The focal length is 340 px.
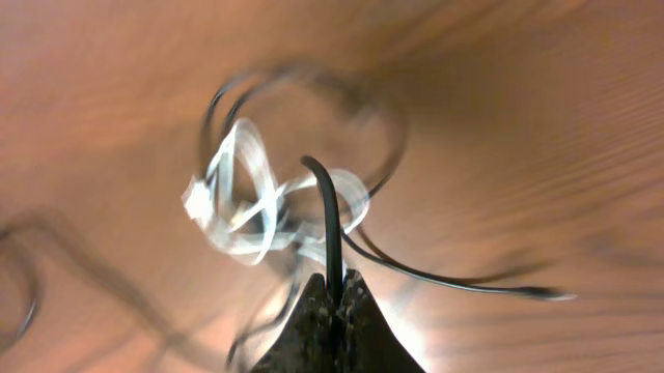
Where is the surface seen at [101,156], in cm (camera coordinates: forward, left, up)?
(33.1, 22.6, 2.8)

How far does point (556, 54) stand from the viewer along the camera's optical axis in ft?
0.89

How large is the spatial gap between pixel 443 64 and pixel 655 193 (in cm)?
19.1

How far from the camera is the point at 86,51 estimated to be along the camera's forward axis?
1.104 ft

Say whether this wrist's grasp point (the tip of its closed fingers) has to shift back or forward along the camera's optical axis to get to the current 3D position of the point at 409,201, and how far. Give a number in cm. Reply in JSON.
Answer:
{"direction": "forward", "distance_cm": 19.1}

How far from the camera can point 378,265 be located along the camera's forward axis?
0.945ft

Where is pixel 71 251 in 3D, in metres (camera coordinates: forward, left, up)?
(0.333, 0.258, -0.066)

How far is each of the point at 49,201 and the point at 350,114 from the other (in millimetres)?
316

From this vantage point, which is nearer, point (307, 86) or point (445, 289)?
point (445, 289)

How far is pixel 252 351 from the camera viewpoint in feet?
0.99

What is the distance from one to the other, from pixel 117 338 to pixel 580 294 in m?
0.41

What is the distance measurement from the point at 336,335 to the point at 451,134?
248 mm

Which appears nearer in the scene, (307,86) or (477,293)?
(477,293)

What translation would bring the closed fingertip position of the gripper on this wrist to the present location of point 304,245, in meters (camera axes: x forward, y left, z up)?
(0.203, 0.022, -0.018)

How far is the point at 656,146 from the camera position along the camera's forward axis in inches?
10.19

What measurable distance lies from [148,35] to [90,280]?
247mm

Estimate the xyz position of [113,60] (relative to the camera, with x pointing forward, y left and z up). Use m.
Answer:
(0.332, 0.214, 0.124)

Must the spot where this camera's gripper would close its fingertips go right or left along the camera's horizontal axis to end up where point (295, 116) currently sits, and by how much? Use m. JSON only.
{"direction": "left", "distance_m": 0.030}

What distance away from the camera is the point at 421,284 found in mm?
282

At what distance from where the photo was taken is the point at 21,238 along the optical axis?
1.122ft

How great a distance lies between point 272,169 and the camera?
0.998 ft

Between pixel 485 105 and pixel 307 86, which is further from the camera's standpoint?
pixel 307 86

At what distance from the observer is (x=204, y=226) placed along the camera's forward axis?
31.3 centimetres

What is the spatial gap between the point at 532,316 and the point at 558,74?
0.20 m

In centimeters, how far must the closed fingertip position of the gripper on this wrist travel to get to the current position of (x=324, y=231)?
20.1
